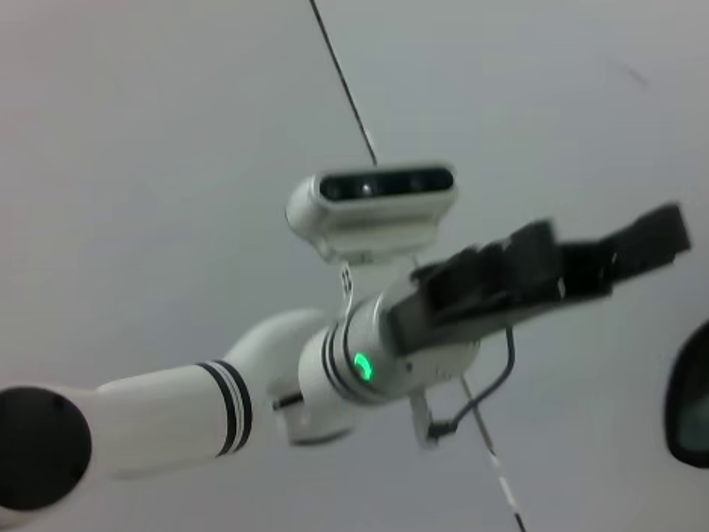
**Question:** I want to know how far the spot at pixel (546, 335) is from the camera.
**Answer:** Around 76.0cm.

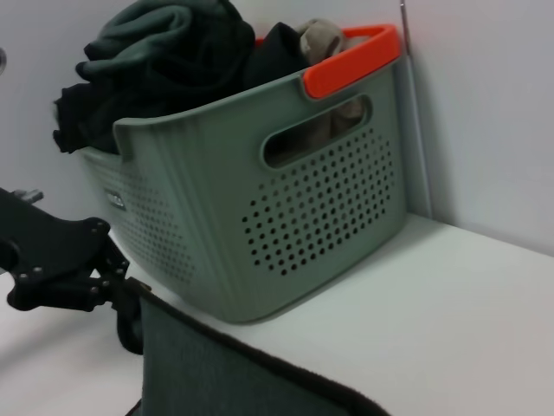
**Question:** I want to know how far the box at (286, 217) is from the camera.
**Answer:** Around 44.9cm.

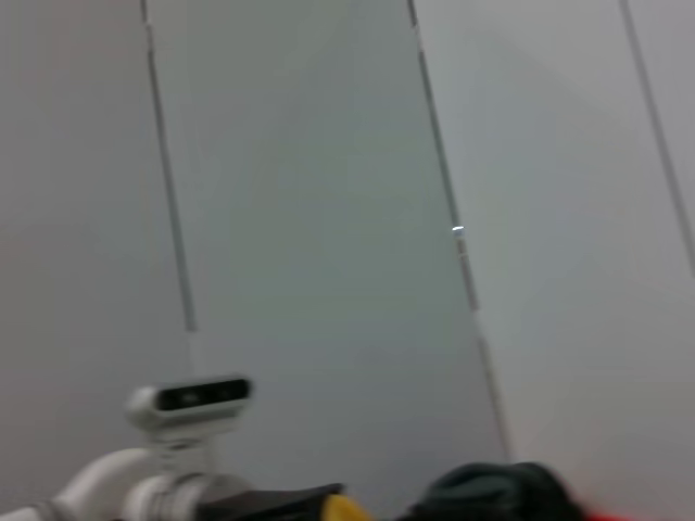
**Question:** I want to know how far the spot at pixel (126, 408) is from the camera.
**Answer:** Around 77.4cm.

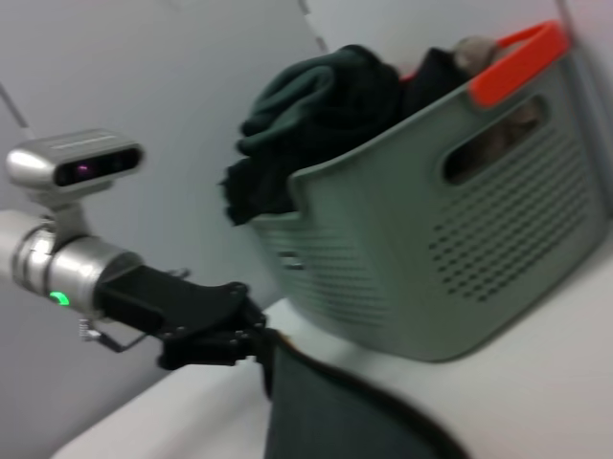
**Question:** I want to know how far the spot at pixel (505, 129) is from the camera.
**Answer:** Around 48.7cm.

